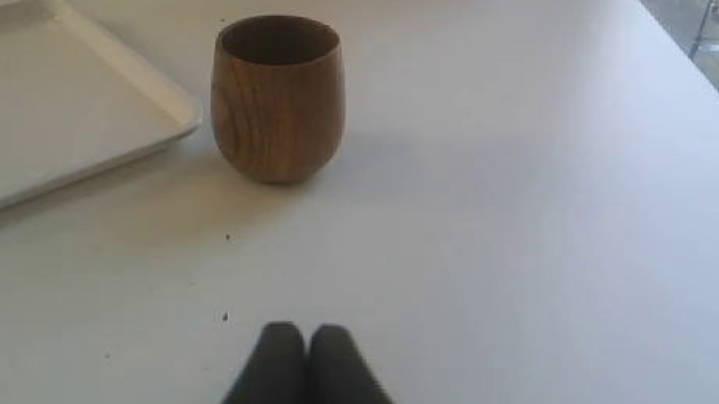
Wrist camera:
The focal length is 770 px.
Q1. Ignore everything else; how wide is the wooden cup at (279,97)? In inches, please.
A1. Roughly 3.0 inches.

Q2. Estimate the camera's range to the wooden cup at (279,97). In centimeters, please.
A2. Roughly 42.0 centimeters.

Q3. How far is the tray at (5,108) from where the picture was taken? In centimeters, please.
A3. Roughly 52.4 centimeters.

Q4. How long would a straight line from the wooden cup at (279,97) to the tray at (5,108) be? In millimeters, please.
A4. Roughly 215 millimeters.

